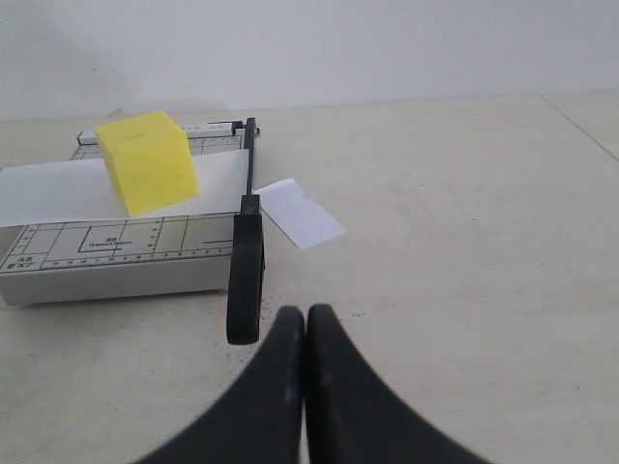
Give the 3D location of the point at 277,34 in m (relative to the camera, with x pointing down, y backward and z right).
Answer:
(-0.225, -0.606, -0.039)

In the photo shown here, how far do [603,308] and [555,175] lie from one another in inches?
7.43

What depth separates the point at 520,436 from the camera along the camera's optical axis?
27.7cm

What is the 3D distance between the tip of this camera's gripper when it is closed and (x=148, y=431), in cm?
21.7

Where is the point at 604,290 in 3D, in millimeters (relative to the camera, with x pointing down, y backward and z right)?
(60, -367, 226)

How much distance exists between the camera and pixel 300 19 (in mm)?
597

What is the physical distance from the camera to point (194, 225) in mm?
390

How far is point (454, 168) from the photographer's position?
52.1 centimetres

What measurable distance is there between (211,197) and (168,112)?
294 mm

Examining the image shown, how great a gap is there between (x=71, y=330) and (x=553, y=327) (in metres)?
0.348

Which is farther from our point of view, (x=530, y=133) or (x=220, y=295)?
(x=530, y=133)

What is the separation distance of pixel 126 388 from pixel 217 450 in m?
0.286

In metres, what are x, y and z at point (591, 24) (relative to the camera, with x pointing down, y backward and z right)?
(-0.240, -0.617, 0.364)

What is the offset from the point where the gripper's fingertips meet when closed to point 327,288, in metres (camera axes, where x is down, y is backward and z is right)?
(0.029, -0.258, 0.016)

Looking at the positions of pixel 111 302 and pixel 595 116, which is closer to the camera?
pixel 111 302

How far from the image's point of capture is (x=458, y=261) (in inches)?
15.70

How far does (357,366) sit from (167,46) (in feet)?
1.984

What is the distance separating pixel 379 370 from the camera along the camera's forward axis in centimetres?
31.6

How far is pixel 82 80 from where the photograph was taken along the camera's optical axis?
2.073 feet

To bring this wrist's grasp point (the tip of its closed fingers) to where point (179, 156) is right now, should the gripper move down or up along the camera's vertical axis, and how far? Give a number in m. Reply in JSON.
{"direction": "up", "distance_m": 0.078}

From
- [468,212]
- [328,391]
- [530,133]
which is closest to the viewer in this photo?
[328,391]

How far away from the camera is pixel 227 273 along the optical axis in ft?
1.191

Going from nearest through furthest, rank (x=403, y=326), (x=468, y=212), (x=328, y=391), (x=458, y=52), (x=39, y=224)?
(x=328, y=391) → (x=403, y=326) → (x=39, y=224) → (x=468, y=212) → (x=458, y=52)

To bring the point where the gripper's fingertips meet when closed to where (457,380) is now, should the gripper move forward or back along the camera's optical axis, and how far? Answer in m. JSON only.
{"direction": "forward", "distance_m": 0.188}

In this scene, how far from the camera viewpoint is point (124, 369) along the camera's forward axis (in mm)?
324

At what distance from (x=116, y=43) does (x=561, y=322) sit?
0.576 meters
